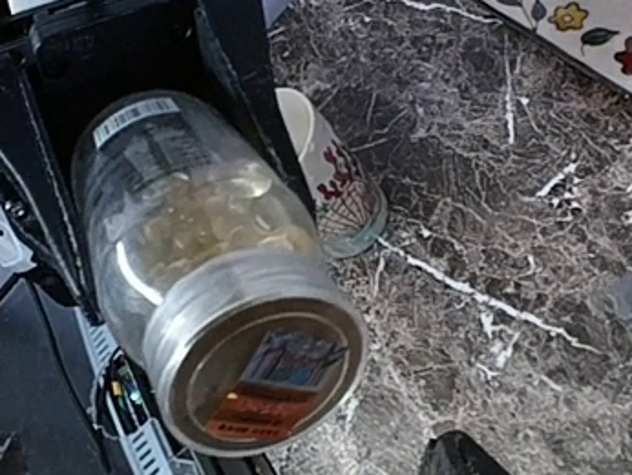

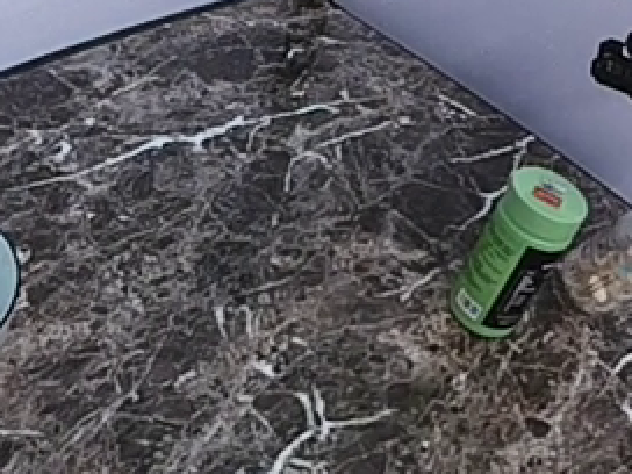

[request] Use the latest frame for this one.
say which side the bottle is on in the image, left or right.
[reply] right
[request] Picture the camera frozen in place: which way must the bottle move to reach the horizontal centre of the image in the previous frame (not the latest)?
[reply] right
